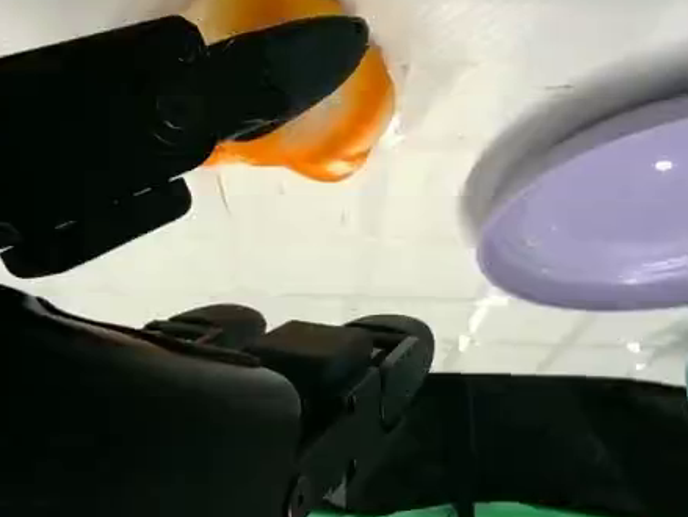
How far off is pixel (x=665, y=182) from whoever took this picture in mm? Just the number. Answer: 311
How far off is the plate seen at (x=655, y=223) from whoever took this picture in mm? Just the number. Answer: 345
How far off is pixel (x=611, y=0) from whoever took this picture in mm? Just the number. Answer: 218
How far off is pixel (x=350, y=221) from whoever took this picture in mm? Just the number. Answer: 356
